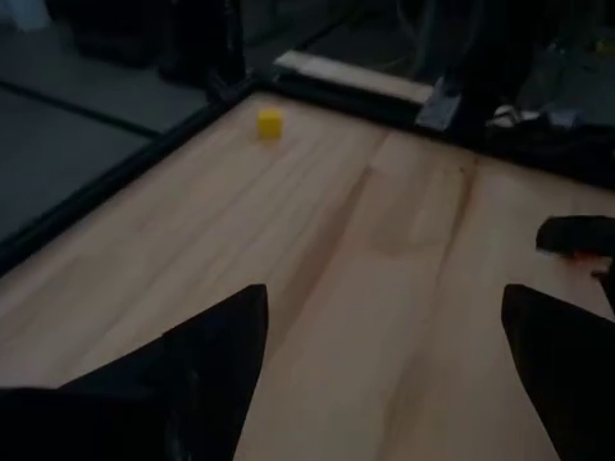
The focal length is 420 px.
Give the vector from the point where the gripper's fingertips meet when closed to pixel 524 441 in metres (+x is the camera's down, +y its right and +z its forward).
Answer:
(0.149, 0.152, 0.204)

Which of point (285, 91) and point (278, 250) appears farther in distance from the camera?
point (285, 91)

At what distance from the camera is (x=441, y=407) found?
333 millimetres

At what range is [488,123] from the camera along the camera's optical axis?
0.63m

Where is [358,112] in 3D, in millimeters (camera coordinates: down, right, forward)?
(-193, 84, 674)

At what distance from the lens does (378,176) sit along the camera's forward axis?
0.57 m

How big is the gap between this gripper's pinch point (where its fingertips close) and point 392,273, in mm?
339

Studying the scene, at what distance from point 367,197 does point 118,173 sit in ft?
1.01

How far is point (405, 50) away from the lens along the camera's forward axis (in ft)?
10.11

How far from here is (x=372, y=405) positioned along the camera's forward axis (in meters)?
0.34

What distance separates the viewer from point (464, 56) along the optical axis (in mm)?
556

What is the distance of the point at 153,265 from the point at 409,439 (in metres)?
0.30

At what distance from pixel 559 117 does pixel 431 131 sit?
24.2 centimetres

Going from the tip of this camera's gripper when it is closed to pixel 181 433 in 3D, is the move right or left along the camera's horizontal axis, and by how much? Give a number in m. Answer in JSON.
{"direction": "left", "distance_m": 0.041}

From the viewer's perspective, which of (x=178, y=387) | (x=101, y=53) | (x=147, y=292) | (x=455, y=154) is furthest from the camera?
(x=101, y=53)

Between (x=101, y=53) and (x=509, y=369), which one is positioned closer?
(x=509, y=369)

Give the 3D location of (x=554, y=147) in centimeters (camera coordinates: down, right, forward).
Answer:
(-12.5, 37.2, 58.9)

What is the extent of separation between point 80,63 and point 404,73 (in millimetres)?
2099

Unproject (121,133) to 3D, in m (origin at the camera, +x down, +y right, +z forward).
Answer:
(-0.487, -0.931, 2.195)

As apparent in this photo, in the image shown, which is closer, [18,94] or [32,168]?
[32,168]

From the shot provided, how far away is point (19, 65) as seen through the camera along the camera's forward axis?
2.70m

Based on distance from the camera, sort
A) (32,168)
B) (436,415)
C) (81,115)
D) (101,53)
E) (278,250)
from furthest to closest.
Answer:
(101,53)
(81,115)
(32,168)
(278,250)
(436,415)

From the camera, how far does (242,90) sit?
0.70 metres

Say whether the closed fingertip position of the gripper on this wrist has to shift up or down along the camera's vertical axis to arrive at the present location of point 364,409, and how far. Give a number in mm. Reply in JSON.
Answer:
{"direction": "down", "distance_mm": 126}

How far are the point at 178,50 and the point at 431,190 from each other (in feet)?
7.70

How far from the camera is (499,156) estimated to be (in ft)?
1.98

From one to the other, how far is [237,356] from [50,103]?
278.1cm
